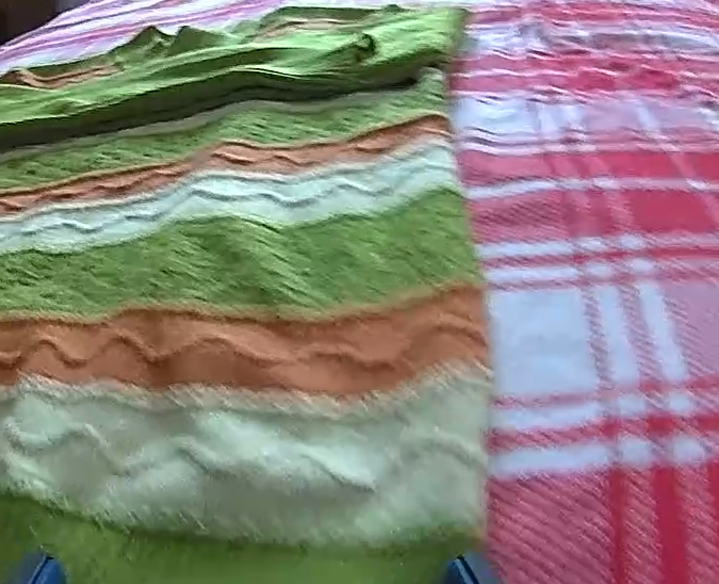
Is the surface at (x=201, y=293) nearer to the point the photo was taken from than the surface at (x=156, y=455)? no
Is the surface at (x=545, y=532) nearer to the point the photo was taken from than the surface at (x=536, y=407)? yes
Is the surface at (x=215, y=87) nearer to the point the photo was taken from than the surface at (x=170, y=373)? no
